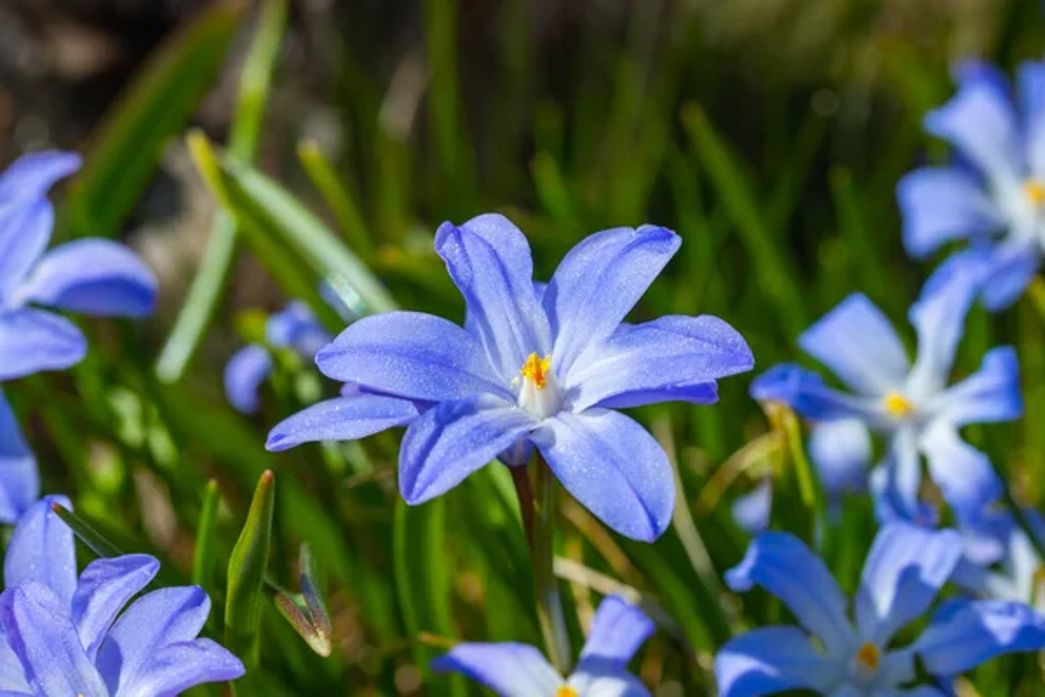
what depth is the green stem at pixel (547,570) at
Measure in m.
About 0.158 metres
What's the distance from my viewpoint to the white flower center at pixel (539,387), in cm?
About 15.3 centimetres
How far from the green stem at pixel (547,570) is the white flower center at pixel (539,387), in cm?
About 1.6 centimetres
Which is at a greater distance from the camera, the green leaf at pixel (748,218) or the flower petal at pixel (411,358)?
The green leaf
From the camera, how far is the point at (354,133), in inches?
About 11.9 inches
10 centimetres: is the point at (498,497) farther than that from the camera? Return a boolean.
True
